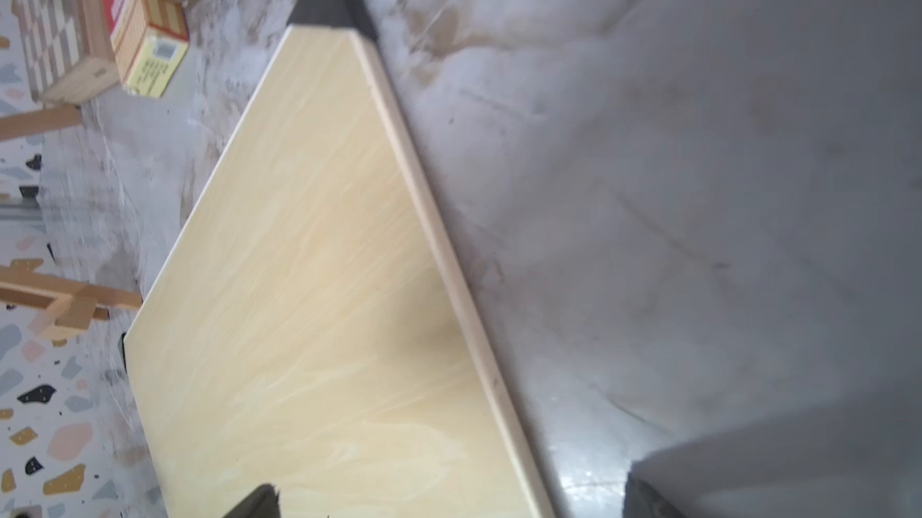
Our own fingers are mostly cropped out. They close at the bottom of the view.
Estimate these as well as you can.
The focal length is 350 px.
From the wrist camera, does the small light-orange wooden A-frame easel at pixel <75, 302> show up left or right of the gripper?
left

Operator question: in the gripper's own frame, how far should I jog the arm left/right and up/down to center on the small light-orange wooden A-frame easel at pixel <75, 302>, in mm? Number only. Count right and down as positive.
-329, 49

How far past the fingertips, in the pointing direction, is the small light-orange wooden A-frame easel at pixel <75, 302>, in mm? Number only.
206

